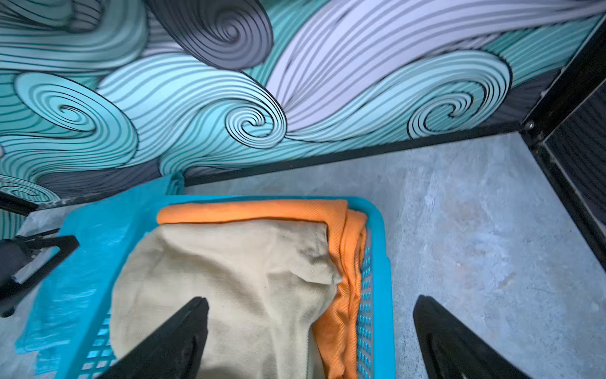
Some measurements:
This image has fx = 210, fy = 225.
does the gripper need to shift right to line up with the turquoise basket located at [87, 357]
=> No.
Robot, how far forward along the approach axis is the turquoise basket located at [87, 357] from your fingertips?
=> ~0.072 m.
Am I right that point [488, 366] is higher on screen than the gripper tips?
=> No.
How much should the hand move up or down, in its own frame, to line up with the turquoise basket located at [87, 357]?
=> Down by 0.182 m.
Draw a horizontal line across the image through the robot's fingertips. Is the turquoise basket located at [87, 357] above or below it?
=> Below.
